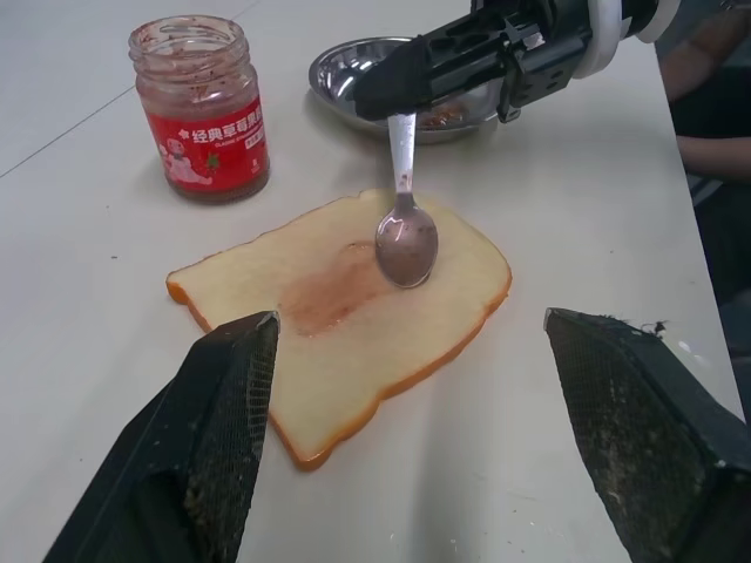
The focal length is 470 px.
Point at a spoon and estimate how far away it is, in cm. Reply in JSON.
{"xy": [404, 223], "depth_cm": 20.3}
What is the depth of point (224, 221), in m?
0.246
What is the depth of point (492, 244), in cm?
23.1
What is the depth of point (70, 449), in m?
0.163
